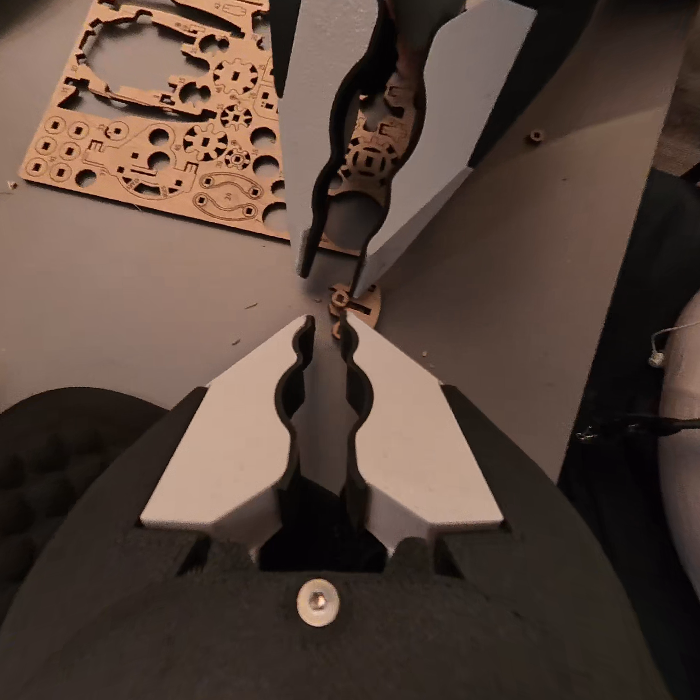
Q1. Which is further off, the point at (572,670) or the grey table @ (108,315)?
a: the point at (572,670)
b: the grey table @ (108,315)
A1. b: the grey table @ (108,315)

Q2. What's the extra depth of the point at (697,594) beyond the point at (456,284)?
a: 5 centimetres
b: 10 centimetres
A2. b: 10 centimetres

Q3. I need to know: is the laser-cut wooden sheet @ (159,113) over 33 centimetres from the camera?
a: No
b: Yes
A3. a: No

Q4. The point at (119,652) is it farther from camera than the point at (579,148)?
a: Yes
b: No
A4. b: No

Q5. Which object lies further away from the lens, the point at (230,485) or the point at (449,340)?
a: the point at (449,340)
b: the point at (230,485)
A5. a: the point at (449,340)

